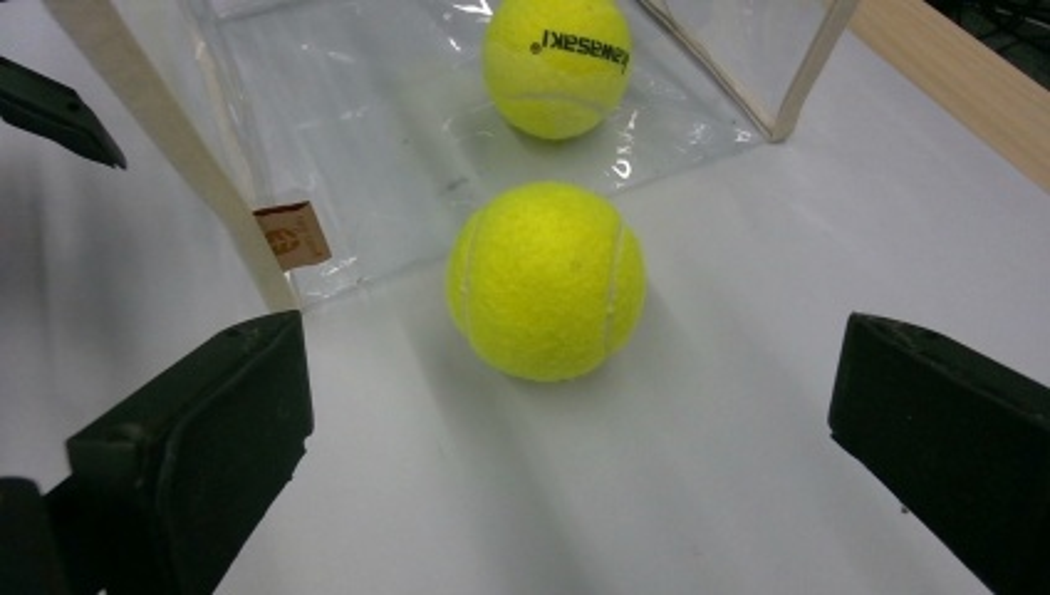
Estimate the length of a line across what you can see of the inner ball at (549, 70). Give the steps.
Physical size ≈ 6.2 cm
Opposite edges: (484, 70), (630, 70)
Size in pixels = 630 - 484 = 146 px
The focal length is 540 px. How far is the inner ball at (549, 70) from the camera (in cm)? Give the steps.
Distance from the camera = focal length · physical size / size in pixels = 540 · 6.2 / 146 = 22.9 cm
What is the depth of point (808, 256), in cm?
23.1
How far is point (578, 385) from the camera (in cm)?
20.2
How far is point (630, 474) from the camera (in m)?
0.186
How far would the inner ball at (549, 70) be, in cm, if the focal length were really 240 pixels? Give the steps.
Distance from the camera = focal length · physical size / size in pixels = 240 · 6.2 / 146 = 10.2 cm
